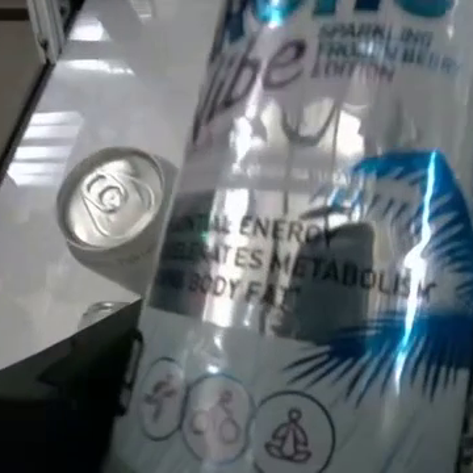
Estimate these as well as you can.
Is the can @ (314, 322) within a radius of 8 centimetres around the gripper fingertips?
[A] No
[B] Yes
B
